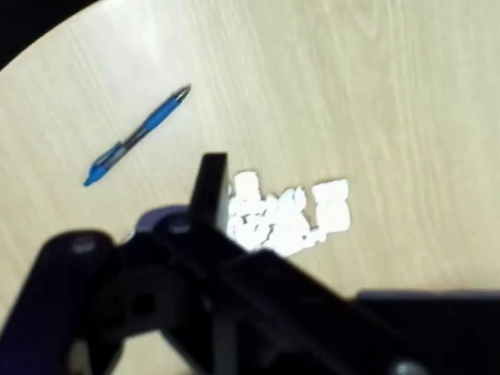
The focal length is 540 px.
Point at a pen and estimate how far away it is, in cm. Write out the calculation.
Location: (137, 135)
Edge pixels: (84, 182), (188, 86)
Span in the image = sqrt((188 - 84)^2 + (182 - 86)^2) = 142 px
Actual span ≈ 14.6 cm
Distance from the camera = focal length * actual span / span in the image = 540 * 14.6 / 142 = 55.5 cm
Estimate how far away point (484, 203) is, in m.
0.59
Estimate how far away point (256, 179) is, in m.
0.56
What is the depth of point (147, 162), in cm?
54.3
